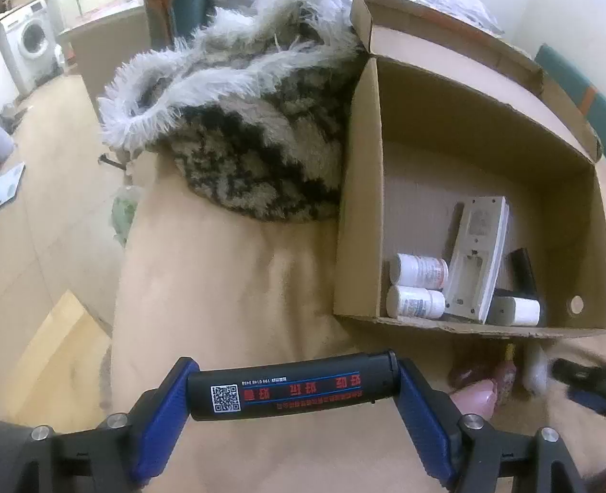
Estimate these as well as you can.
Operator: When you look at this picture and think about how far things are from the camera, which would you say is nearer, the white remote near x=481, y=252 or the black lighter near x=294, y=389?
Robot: the black lighter
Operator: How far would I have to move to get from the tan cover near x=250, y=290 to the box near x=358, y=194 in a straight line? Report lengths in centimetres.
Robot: 11.2 cm
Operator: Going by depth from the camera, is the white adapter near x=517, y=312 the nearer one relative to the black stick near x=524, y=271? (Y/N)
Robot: Y
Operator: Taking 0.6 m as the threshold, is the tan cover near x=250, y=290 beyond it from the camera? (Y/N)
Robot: N
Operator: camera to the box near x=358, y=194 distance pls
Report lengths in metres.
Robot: 0.195 m
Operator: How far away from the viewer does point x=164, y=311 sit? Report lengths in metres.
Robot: 0.216 m
